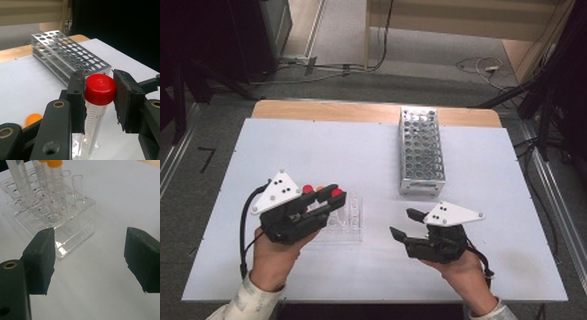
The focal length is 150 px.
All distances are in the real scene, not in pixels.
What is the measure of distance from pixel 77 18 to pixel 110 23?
1.272ft

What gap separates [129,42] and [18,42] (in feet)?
4.994

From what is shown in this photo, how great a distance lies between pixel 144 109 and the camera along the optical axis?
70mm

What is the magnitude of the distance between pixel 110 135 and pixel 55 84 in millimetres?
194

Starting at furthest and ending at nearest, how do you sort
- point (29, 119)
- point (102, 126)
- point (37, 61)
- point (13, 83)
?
point (37, 61) → point (13, 83) → point (102, 126) → point (29, 119)

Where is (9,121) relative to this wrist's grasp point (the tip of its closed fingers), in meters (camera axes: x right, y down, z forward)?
(-0.153, 0.081, 0.179)

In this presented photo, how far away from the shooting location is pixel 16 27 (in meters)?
2.391

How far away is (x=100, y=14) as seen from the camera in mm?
1353

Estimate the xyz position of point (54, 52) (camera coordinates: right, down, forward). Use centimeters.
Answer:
(-6.6, -7.2, 38.6)

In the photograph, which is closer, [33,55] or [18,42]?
[33,55]

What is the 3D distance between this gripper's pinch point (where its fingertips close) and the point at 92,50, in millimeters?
507

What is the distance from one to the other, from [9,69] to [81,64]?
21.2cm

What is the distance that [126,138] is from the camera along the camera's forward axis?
30.3 cm

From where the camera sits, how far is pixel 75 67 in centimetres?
34.9

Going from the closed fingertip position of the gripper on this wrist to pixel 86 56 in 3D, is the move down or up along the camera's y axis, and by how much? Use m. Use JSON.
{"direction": "up", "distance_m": 0.067}

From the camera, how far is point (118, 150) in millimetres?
280

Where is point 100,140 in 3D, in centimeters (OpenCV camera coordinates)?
(4.3, 12.2, 29.1)

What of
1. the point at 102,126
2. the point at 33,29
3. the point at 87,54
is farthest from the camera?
the point at 33,29

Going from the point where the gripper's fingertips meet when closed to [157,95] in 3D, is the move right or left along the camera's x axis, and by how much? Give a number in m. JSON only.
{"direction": "right", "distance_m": 0.222}

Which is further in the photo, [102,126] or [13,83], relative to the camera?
[13,83]

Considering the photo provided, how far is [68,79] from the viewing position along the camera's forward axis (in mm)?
386

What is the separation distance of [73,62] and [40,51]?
13.5 cm

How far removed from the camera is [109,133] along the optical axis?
0.306 m

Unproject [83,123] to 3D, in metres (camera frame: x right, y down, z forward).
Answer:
(0.002, 0.025, 0.084)

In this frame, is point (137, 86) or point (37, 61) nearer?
point (137, 86)

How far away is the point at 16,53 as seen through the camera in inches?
20.54

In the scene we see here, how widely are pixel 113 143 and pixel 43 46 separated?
12.16 inches
